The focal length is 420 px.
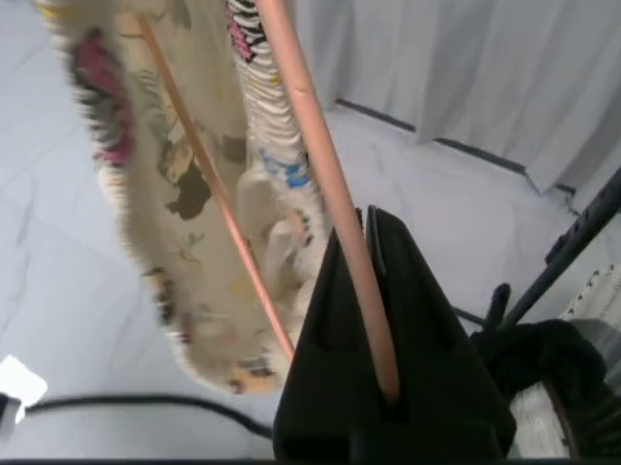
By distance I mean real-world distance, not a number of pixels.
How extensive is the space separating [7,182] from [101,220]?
392mm

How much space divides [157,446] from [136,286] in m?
0.43

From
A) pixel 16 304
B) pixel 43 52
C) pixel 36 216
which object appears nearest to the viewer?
pixel 16 304

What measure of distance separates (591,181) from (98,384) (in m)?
1.42

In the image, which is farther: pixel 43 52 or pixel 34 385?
pixel 43 52

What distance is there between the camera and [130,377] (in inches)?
41.08

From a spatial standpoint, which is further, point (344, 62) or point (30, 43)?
point (30, 43)

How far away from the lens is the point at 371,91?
1.46m

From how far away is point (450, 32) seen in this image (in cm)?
114.5

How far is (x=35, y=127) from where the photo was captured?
1.56 m

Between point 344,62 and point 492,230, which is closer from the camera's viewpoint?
point 492,230

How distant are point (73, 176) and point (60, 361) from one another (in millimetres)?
637

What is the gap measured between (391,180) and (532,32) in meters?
0.56

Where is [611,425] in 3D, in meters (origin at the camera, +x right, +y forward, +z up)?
(0.625, 0.832, -0.403)

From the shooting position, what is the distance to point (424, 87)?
127.2cm

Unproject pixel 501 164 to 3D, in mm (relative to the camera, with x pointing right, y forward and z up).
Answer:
(628, 1350, 224)

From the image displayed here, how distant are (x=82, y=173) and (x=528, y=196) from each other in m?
1.46

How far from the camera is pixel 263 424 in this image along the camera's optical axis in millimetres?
968

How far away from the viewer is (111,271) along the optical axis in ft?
3.99

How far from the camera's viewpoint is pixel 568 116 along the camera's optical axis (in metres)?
1.13

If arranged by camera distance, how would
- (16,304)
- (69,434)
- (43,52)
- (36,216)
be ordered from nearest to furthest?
(69,434)
(16,304)
(36,216)
(43,52)

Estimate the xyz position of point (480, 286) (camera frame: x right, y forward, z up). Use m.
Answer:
(0.472, 1.141, -0.149)

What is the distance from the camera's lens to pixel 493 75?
1.20 metres
